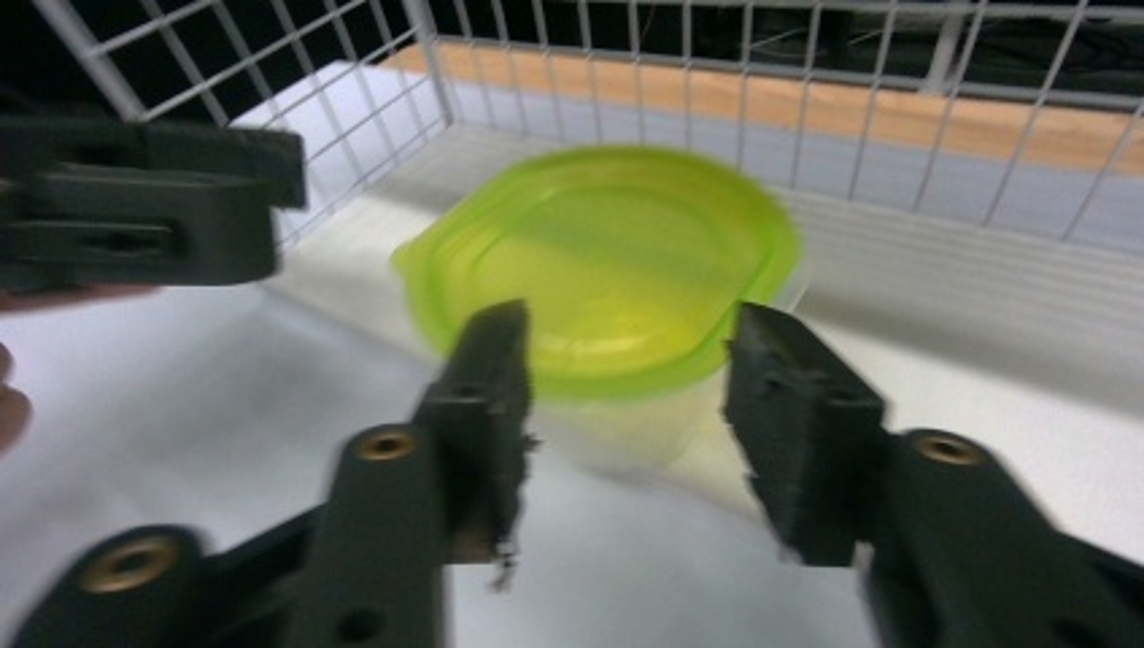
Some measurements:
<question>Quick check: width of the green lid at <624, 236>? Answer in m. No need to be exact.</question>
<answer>0.11 m</answer>
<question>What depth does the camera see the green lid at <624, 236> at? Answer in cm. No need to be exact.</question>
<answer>18 cm</answer>
